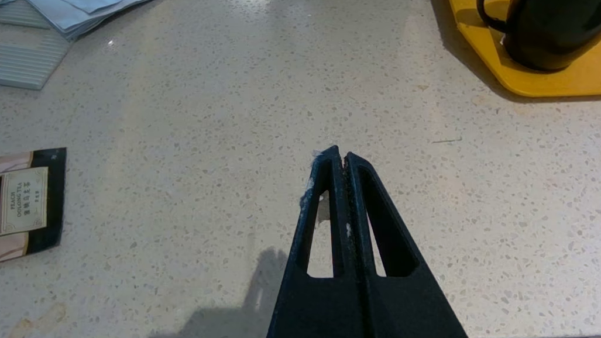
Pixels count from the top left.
Input: Give the depth of the surface at (357, 13) relative to the camera. [centimeters] Reply in plain English.
Output: The camera is 38.9 cm from the surface at (357, 13).
Input: Which one is less deep in the scene, the surface at (76, 156) or the surface at (440, 223)? Reply in plain English.
Output: That's the surface at (440, 223).
Input: Find out if the mug located at (563, 15) is farther than 60 cm from the camera
Output: nope
Input: Is it more than 10 cm from the camera to the surface at (56, 167)?
Output: yep
Input: 49 cm: is the surface at (167, 68) farther than that from the camera?
Output: nope
